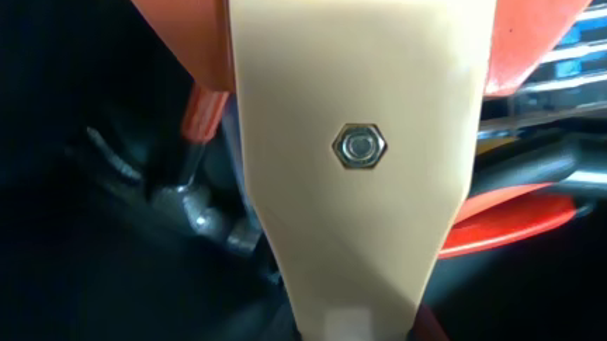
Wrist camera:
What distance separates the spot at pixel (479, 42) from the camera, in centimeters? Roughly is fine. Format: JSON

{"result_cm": 6}

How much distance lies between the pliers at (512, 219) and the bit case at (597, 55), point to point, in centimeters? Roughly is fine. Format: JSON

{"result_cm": 5}

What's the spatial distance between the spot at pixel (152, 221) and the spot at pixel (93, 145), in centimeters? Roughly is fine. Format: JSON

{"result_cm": 3}

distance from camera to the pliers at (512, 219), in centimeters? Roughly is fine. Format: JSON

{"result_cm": 13}

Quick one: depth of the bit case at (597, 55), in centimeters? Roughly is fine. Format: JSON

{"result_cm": 12}

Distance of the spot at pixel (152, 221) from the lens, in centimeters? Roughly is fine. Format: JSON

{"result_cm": 16}

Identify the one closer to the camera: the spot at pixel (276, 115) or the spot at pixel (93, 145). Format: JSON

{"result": "spot at pixel (276, 115)"}

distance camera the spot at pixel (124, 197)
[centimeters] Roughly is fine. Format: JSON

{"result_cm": 16}

